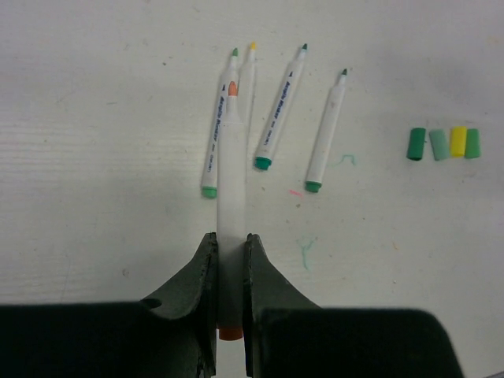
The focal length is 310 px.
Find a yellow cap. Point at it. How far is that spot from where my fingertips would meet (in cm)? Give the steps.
Where the fingertips would meet: pixel (239, 242), depth ~ 14.8 cm
Yellow cap: pixel (459, 133), depth ~ 31.3 cm
Forward = object depth - fingertip depth = 31.3 - 14.8 = 16.5 cm
Right of the fingertips ~ 21.7 cm
Down from the fingertips ~ -8.4 cm
Total distance = sqrt(forward**2 + right**2 + down**2) = sqrt(16.5**2 + 21.7**2 + (-8.4)**2) = 28.5 cm
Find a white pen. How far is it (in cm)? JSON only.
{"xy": [335, 100], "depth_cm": 25.6}
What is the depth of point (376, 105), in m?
0.28
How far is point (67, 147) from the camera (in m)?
0.19
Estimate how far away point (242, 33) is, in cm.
23.6
